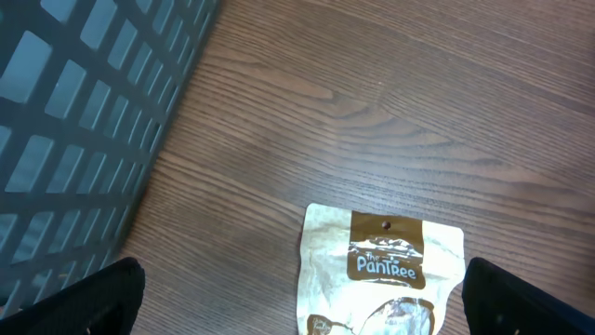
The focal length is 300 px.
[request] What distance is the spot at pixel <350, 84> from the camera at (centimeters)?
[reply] 31.7 cm
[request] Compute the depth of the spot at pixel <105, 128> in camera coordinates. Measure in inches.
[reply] 7.2 in
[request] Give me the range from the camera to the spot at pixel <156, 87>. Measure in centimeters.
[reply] 23.2 cm
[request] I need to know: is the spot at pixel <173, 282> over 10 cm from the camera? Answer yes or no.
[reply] yes
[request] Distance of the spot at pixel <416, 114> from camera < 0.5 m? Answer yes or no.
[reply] yes
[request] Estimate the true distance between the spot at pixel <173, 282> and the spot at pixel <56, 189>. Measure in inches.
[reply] 6.4 in
